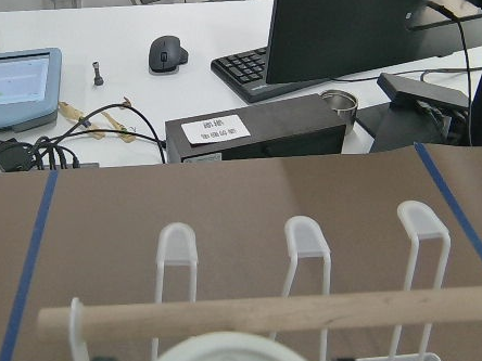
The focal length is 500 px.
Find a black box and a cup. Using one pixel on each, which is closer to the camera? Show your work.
Black box: pixel (299, 125), depth: about 66.3 cm
Cup: pixel (342, 102), depth: about 74.1 cm
Compare the depths: 66.3 < 74.1
Closer: black box
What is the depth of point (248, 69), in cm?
87.8
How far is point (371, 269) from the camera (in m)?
0.428
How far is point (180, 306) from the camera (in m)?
0.203
